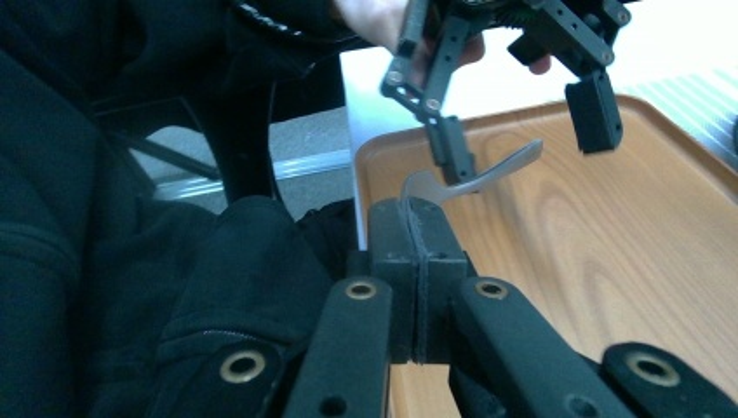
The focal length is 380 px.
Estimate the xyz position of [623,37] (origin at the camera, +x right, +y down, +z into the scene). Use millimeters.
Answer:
(290, -194, 426)

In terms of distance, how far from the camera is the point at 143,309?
250 mm

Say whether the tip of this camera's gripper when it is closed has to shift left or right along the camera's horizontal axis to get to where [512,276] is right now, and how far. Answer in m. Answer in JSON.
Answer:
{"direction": "right", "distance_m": 0.086}

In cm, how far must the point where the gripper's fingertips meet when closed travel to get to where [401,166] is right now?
23.2

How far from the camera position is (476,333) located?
0.065 metres

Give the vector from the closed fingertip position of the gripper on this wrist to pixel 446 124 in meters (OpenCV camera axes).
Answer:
(0.030, -0.048, 0.073)

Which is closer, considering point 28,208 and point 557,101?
point 28,208

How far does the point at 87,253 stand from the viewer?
26.4cm

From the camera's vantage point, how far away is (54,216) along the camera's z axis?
0.227 meters

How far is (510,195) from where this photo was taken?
0.968ft

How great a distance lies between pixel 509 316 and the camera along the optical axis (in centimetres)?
6.5

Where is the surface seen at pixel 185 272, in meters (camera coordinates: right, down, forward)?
(-0.134, 0.047, 0.276)

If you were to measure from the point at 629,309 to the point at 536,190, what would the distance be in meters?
0.106

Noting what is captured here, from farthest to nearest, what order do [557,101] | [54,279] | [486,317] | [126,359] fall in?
[557,101] → [126,359] → [54,279] → [486,317]

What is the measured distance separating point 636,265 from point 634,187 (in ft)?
0.244

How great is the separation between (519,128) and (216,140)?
1.123ft

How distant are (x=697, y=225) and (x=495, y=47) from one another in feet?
0.995

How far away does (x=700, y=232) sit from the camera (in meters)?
0.247

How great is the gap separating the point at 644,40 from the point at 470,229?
0.333m

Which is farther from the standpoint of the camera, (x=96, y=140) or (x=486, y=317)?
(x=96, y=140)

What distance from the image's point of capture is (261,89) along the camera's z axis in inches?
16.63

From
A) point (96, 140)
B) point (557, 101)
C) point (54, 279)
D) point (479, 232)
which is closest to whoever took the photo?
point (54, 279)

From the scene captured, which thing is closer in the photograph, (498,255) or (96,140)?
(498,255)

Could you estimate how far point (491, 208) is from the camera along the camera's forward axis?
0.951ft

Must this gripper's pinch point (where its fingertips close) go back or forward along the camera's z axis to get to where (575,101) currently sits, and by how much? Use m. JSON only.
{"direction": "forward", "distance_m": 0.093}

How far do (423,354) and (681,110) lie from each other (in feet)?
1.263

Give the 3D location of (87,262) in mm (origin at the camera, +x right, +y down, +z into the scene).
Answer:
(-194, 37, 260)
